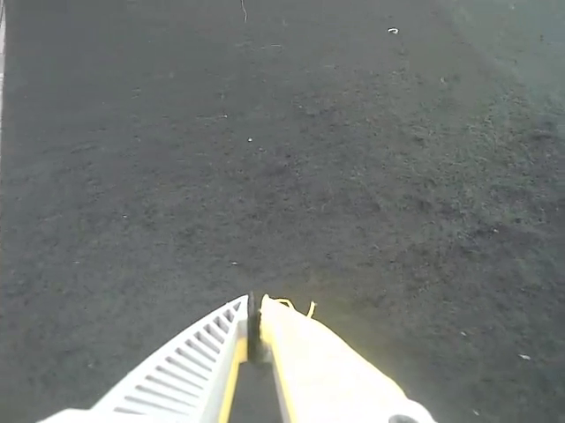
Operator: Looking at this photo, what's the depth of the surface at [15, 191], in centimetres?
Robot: approximately 20.1 centimetres
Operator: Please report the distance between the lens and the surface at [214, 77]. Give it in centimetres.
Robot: approximately 23.5 centimetres
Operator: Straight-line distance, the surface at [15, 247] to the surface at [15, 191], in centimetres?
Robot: approximately 3.1 centimetres
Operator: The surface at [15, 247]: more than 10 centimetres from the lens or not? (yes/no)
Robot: yes
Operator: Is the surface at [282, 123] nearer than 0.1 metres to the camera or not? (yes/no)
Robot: no
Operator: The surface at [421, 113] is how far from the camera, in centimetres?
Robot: approximately 22.0 centimetres
